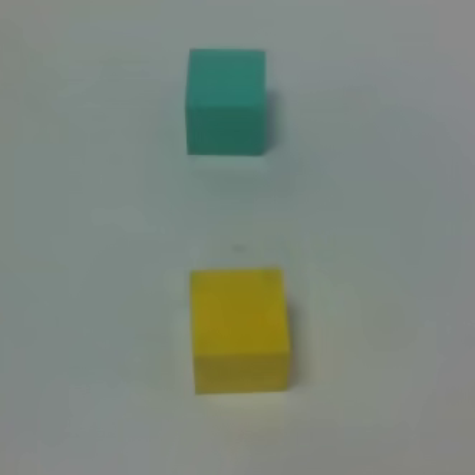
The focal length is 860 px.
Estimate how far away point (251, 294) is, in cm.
36.4
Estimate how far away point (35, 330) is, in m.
0.396
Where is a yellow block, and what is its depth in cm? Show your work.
Pixel: (240, 327)
Edges: (239, 270), (243, 392)
Apparent size = sqrt((243 - 239)**2 + (392 - 270)**2) = 122 px
Physical size ~ 5.2 cm
Depth = focal length * physical size / apparent size = 860 * 5.2 / 122 = 36.7 cm
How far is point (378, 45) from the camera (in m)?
0.503
